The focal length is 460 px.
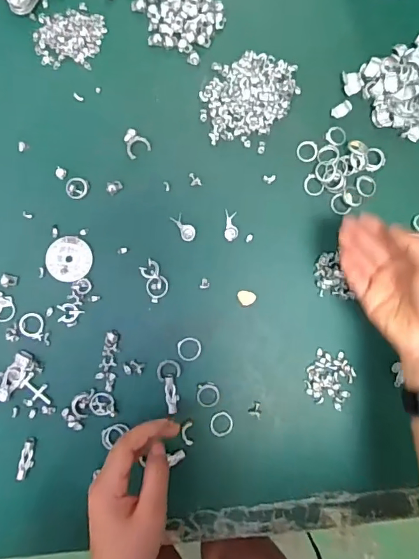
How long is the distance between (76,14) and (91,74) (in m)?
0.062

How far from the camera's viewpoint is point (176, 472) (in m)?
0.446

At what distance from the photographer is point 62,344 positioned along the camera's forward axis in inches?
17.55

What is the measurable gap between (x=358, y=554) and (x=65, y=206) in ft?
3.823

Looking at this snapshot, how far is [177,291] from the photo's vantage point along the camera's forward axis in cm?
45.1

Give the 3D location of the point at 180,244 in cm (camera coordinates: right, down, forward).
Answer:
(-2.8, -3.4, 45.0)

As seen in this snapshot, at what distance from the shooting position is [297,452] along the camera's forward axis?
45.1 centimetres

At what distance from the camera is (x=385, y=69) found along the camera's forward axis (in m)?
0.452

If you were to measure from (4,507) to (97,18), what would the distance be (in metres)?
0.471

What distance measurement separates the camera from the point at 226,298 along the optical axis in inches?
17.91

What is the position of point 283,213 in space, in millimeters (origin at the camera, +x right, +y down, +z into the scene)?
(74, -66, 456)

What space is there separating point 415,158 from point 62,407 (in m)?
0.425

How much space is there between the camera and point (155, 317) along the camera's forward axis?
0.450 meters

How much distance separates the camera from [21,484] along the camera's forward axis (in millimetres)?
438

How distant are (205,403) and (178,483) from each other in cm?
7.7

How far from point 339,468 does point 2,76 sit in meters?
0.504

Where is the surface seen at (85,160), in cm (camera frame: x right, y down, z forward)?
(-12.1, -11.7, 45.1)

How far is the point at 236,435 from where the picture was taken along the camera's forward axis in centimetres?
44.8
